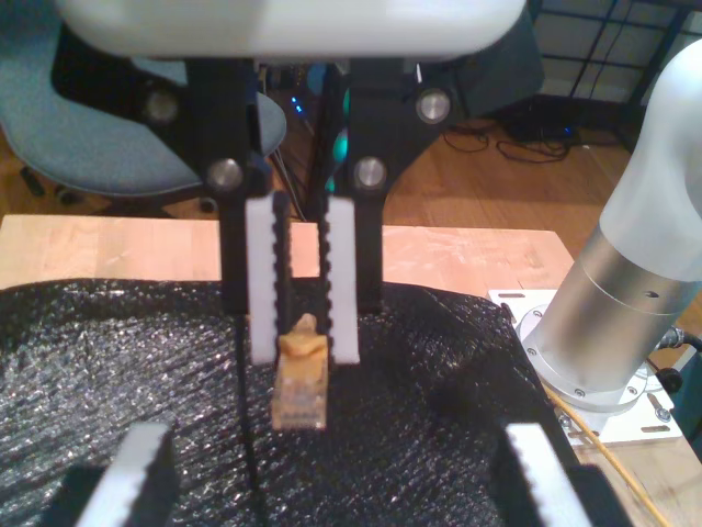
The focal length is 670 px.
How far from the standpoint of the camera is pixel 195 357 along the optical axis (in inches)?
18.13

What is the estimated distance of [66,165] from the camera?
1.134 metres

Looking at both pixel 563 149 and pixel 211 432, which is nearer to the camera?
pixel 211 432

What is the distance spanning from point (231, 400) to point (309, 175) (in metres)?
1.463

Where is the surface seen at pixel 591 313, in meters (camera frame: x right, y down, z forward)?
(0.200, 0.037, 0.561)

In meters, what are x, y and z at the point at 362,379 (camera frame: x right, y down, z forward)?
(0.007, 0.079, 0.478)

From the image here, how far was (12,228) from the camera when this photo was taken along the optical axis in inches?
25.09

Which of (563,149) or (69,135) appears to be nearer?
(69,135)

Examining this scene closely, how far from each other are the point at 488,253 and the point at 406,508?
39.9 cm

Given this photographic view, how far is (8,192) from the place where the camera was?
170.5cm

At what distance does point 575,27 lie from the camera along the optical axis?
246.3 cm

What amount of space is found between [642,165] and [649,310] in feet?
0.395

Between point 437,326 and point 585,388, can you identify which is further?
point 585,388

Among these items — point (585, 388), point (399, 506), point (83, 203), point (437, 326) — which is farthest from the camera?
point (83, 203)

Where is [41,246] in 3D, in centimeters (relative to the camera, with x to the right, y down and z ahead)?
(-29.0, -2.1, 62.8)

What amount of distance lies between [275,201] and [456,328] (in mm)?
405

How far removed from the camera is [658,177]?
475mm

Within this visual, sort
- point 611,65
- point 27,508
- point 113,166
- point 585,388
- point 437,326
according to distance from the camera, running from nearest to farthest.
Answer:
point 27,508 → point 437,326 → point 585,388 → point 113,166 → point 611,65

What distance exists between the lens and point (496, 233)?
786 millimetres

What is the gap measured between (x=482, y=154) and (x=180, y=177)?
150.8 centimetres

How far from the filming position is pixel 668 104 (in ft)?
1.484

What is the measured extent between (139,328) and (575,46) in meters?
2.436

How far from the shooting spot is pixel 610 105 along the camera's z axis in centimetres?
272.8
